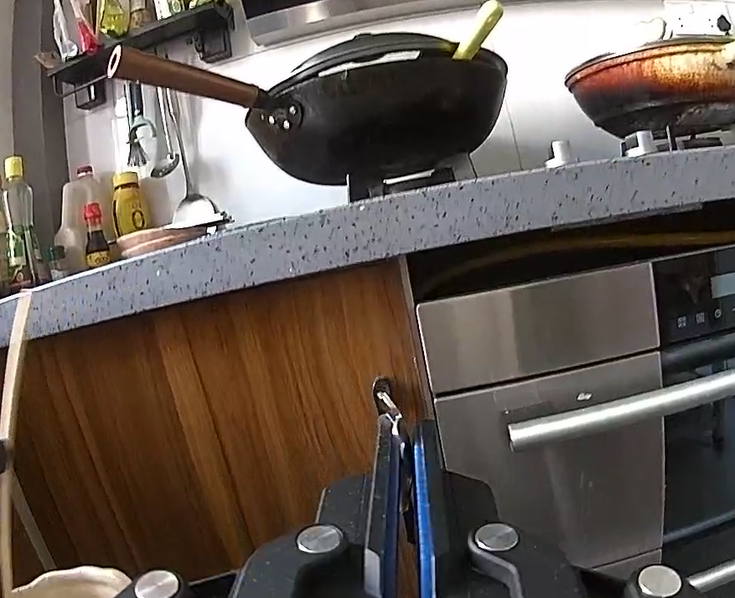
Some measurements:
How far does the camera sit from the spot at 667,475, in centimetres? around 39.9 centimetres
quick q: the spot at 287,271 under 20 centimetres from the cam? no
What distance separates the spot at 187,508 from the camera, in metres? around 0.440 metres
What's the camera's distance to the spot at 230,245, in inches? around 14.8 inches
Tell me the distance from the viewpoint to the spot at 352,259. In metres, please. around 0.370 metres
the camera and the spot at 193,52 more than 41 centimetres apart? yes
